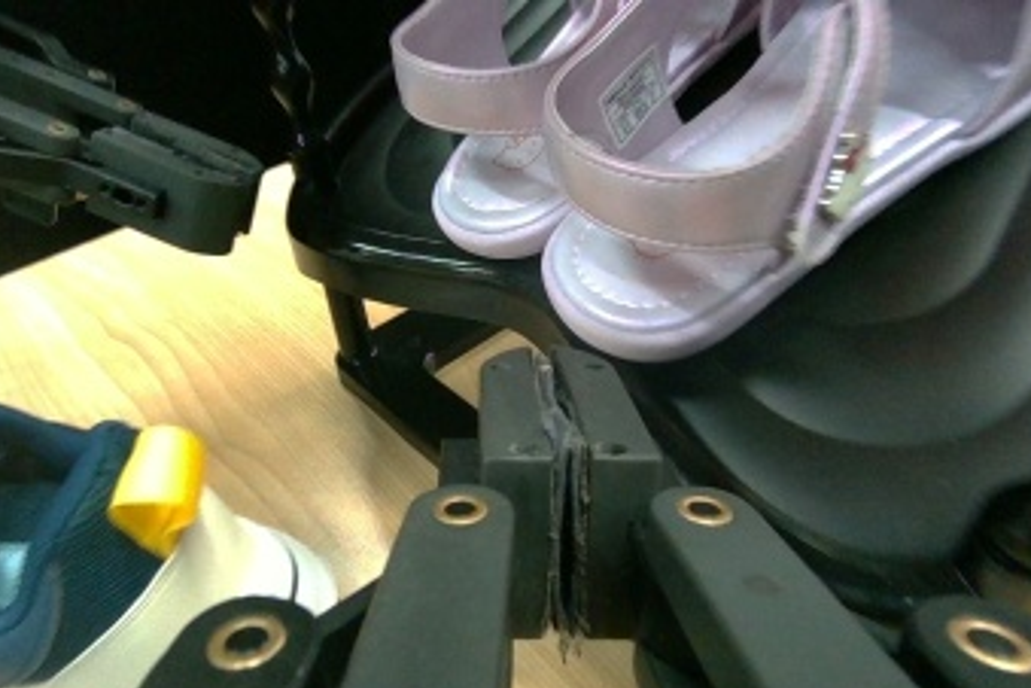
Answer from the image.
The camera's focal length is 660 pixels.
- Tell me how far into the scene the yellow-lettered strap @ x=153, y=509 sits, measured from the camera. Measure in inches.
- Approximately 6.1 inches.
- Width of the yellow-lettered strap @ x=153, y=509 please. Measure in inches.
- I'd say 0.7 inches.
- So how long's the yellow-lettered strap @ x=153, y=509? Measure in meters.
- That's around 0.031 meters.
